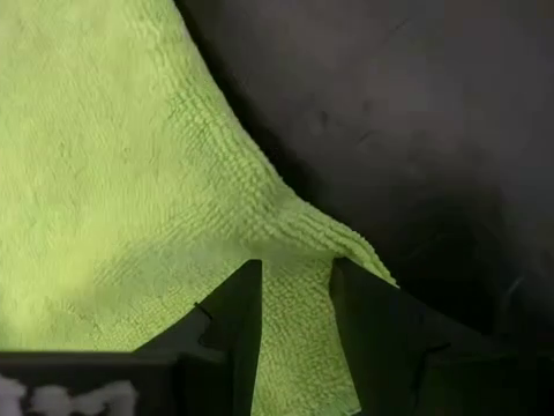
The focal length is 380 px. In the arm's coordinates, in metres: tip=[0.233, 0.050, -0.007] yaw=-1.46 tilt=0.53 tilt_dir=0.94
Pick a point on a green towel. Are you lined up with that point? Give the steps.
Green towel: pixel (110, 194)
Where the gripper would land: (298, 273)
Gap right in the image ≈ -0.071 m
Gap up in the image ≈ 0.024 m
Image right, in the arm's axes = (cos(yaw), sin(yaw)) = (cos(-1.46), sin(-1.46)) = (0.111, -0.994)
Image up, in the arm's axes = (-sin(yaw), cos(yaw)) = (0.994, 0.111)
Move = gap right × image right + gap up × image up = -0.071 × (0.111, -0.994) + 0.024 × (0.994, 0.111) = (0.016, 0.073) m
Target = tip + move = (0.233, 0.050) + (0.016, 0.073) = (0.249, 0.123) m
Length of the move = √(0.016² + 0.073²) = 0.075 m
Lined up (within 0.02 m)? 0.075 ≥ 0.02, so no
